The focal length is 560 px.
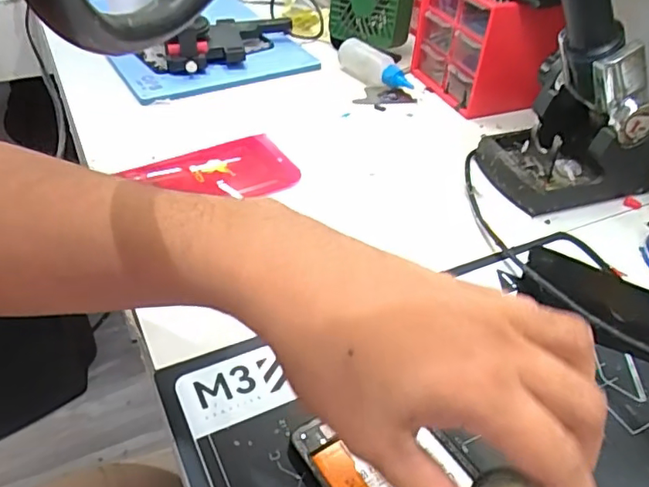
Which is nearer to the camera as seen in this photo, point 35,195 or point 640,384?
point 35,195

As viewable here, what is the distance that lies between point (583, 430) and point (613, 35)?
321 mm

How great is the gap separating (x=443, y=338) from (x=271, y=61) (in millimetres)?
531

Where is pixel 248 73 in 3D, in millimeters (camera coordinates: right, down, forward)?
(-88, -196, 641)

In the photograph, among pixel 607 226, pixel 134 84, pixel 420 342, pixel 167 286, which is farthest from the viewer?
pixel 134 84

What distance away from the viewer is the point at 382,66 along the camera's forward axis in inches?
24.59

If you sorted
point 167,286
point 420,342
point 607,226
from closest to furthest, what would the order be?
point 420,342, point 167,286, point 607,226

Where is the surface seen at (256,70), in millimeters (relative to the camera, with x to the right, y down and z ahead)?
(-77, -198, 638)

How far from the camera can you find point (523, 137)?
534mm

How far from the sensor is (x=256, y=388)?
0.333 meters

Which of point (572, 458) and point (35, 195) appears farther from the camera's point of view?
point (35, 195)

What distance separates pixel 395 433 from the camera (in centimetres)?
20.8

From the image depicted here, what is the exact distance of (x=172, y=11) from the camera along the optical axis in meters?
0.270

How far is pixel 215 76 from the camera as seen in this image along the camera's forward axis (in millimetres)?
618

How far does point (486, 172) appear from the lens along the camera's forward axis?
51.7cm

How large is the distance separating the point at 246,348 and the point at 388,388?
17.1 centimetres

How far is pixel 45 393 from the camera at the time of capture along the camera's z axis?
1149 mm

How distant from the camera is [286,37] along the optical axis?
71.0 cm

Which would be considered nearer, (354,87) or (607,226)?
(607,226)

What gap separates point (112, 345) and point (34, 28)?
775mm

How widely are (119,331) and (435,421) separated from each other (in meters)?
1.250

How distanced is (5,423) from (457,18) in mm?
1115

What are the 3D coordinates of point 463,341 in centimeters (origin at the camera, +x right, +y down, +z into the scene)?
(5.1, 3.6, 20.4)
